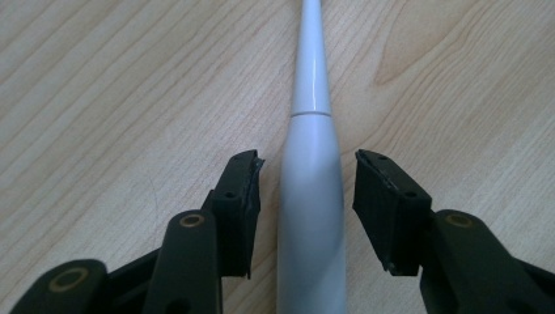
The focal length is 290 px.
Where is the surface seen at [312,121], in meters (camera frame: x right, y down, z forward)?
(0.013, -0.013, 0.106)

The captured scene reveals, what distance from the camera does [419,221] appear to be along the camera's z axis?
0.070 metres

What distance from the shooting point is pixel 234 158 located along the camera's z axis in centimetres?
9.3

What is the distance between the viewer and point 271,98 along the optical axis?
12.3 centimetres

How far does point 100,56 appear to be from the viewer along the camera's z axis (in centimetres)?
12.3

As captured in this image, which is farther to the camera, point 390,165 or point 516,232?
point 516,232

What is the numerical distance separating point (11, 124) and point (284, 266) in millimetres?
128

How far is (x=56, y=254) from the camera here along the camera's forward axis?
0.377ft

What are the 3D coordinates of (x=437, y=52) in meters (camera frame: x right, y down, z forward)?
(0.072, -0.047, 0.127)

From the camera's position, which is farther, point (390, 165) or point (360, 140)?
point (360, 140)

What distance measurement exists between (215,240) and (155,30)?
0.105m

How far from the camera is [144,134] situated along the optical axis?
0.395 feet

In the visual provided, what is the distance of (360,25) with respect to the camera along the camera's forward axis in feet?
0.419

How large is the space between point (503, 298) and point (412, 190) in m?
0.029

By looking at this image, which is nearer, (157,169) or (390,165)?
(390,165)

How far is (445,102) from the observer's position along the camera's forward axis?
12.5 cm

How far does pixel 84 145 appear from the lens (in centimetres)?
11.9

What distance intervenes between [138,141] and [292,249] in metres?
0.078

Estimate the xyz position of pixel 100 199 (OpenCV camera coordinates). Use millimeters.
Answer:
(-74, 18, 117)

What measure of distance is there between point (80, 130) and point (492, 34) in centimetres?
18.8

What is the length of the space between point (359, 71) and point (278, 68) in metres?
0.036
